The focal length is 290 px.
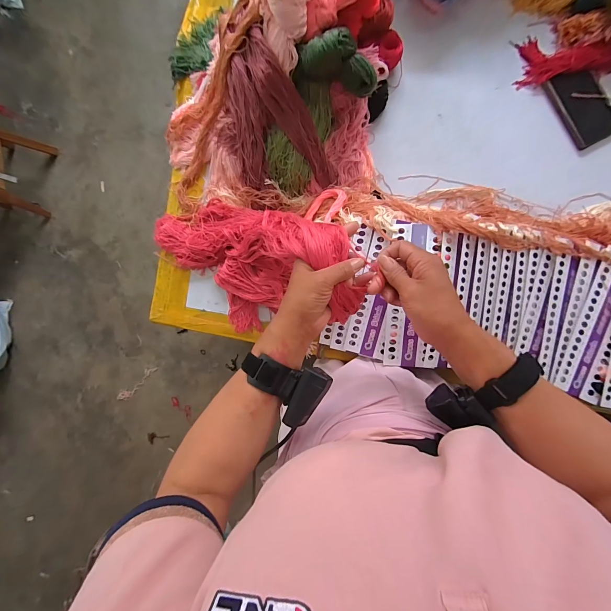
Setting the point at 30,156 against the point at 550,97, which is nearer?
the point at 550,97

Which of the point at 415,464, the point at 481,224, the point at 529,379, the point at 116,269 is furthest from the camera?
the point at 116,269

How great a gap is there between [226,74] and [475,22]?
0.497m

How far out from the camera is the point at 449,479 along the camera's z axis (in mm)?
193

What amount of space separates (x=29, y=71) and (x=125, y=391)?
5.215 feet

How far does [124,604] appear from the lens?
0.170 metres

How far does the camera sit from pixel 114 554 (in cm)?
20.6

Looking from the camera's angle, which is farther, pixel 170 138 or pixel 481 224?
pixel 170 138

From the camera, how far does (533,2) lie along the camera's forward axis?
558 mm

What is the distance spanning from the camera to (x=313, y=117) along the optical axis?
0.535 meters

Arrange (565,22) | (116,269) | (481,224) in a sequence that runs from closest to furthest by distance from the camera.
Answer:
(481,224)
(565,22)
(116,269)

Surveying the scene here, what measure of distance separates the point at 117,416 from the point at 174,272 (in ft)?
3.702

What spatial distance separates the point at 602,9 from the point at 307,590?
90.8 centimetres

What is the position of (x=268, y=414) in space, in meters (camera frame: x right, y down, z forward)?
(-0.043, 0.124, 0.338)

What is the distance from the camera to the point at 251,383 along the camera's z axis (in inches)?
12.97

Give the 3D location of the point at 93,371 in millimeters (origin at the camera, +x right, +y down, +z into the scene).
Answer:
(-1050, 326, 1462)

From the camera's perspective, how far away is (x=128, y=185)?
137.9cm

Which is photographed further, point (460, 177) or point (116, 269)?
point (116, 269)

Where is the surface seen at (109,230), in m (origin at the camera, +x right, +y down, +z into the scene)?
(-0.935, -0.355, 1.402)

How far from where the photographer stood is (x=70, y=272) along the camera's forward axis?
4.585 ft

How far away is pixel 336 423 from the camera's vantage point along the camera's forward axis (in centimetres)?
35.2

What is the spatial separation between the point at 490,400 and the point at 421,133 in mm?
537

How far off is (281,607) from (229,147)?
638 mm
